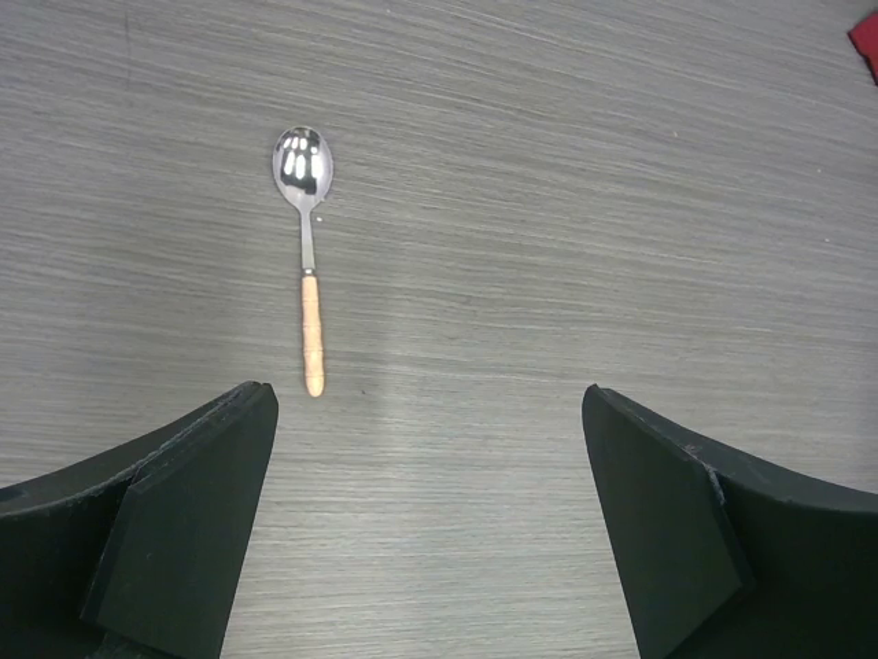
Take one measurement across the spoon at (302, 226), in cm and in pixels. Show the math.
Physical span ≈ 13.8 cm
Edges: (302, 126), (302, 349)
Apparent span = 349 − 126 = 223 px
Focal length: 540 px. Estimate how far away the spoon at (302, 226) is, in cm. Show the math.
Distance from the camera = focal length × physical span ÷ apparent span = 540 × 13.8 ÷ 223 = 33.4 cm
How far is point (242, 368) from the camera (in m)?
0.330
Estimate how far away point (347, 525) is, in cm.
33.7
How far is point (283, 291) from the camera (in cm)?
34.2
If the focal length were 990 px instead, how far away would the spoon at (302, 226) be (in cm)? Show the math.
Distance from the camera = focal length × physical span ÷ apparent span = 990 × 13.8 ÷ 223 = 61.3 cm
